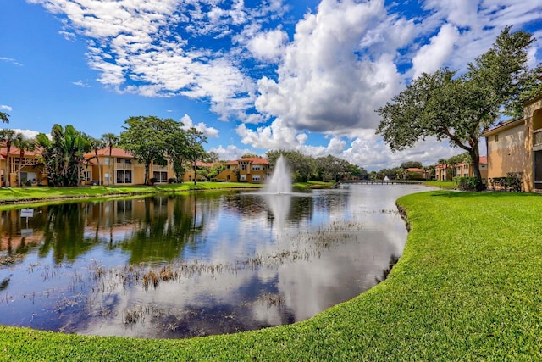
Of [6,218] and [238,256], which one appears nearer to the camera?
[238,256]

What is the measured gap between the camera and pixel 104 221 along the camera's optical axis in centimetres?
2103

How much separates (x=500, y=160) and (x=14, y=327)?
3704 centimetres

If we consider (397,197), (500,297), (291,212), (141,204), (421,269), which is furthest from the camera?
(397,197)

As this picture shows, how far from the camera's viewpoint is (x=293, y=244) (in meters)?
14.3

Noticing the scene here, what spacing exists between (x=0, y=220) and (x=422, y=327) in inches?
1031

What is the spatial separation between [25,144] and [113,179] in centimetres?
1934

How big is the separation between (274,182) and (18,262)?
63965 mm

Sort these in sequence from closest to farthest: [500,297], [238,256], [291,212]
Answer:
[500,297] < [238,256] < [291,212]

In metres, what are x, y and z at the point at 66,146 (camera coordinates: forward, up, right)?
(47.50, 5.37, -31.64)

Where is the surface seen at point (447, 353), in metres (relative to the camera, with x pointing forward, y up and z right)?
(4.46, -2.51, 2.57)

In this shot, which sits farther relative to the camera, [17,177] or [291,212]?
[17,177]

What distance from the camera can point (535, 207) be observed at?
46.4 feet

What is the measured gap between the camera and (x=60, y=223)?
1994 centimetres

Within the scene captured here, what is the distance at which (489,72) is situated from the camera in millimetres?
27188

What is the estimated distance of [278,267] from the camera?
35.5ft

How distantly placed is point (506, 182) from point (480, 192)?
125 inches

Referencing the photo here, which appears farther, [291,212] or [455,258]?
[291,212]

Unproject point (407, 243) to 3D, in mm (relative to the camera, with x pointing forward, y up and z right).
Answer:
(12273, -2505, 5467)

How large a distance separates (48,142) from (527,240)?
5705cm

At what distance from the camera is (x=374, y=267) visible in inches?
422

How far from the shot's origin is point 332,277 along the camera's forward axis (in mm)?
9727

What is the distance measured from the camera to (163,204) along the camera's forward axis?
32469mm
